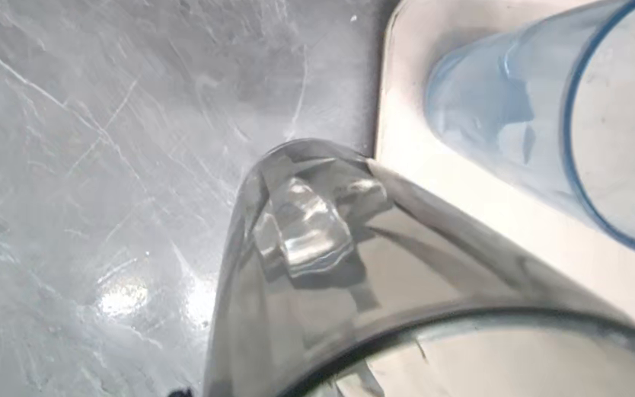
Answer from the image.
how far away is the spot at pixel (422, 23) from the camera in this shot
Reply in plain English.
Answer:
Around 30.4 centimeters.
How far apart are the spot at pixel (422, 110) and the spot at pixel (200, 10) in real space, point to point? Reply in plain English.
Answer:
Just about 14.2 centimeters.
Work out how far the spot at pixel (161, 356) is from the camera's viewpoint. Reply in plain English.
Answer:
The spot at pixel (161, 356) sits about 32.2 centimeters away.
Guess how far the spot at pixel (94, 84) is from the lens. Reply in plain English.
Answer:
Looks like 27.9 centimeters.
How far does the camera sit from the spot at pixel (310, 24)? Reply in plain English.
Answer:
I'd say 29.6 centimeters.
